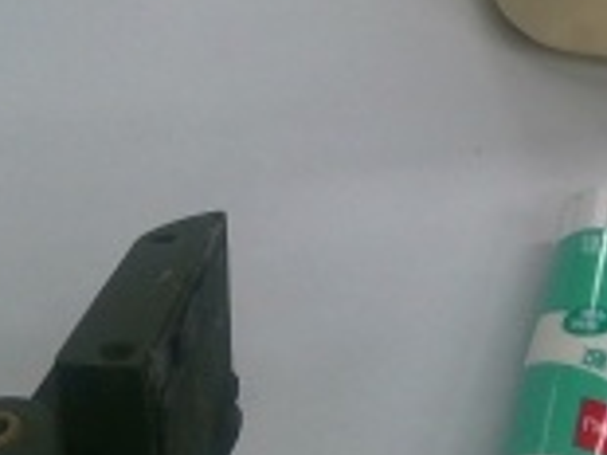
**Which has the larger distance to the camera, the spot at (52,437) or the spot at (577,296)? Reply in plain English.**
That would be the spot at (577,296).

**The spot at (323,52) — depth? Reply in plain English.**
Estimated at 221 millimetres.

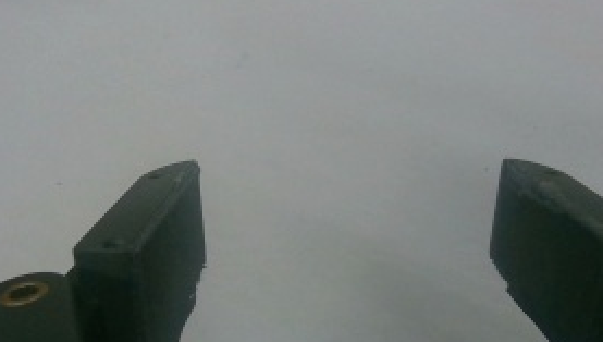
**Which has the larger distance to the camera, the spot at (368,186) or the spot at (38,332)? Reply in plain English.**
That would be the spot at (368,186).

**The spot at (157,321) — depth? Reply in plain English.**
Estimated at 76 millimetres.

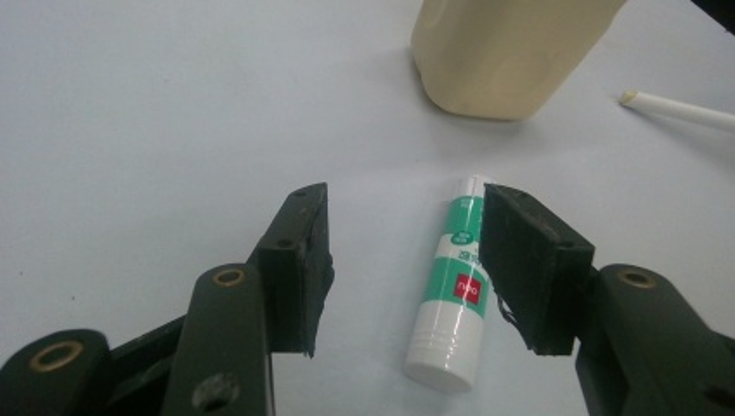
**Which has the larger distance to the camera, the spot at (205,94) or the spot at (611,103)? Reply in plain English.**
That would be the spot at (611,103).

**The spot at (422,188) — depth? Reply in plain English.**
Estimated at 203 millimetres.

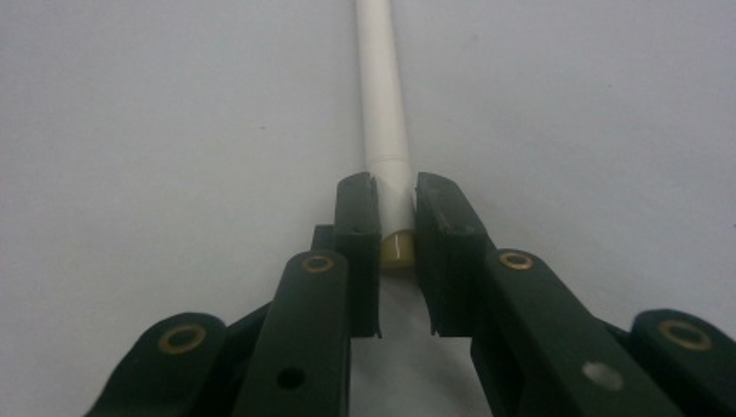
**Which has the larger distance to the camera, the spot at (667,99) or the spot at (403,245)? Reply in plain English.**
That would be the spot at (667,99).

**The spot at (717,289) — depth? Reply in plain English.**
Estimated at 104 millimetres.

